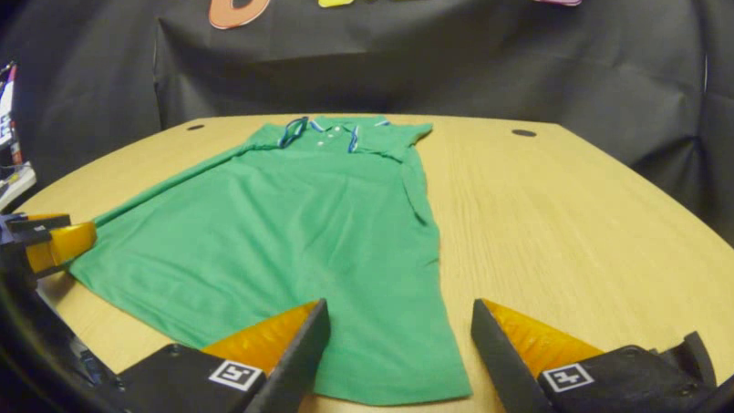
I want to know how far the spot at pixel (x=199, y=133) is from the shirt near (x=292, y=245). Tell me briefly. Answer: About 23.3 inches, straight-line.
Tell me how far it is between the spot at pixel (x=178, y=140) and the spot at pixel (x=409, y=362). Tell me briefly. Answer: About 28.0 inches, straight-line.
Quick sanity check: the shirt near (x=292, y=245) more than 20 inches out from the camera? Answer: No
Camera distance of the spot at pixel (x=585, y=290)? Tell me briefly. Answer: Approximately 6.3 inches.
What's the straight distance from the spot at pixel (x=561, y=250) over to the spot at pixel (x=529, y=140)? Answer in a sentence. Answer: It's about 14.0 inches.
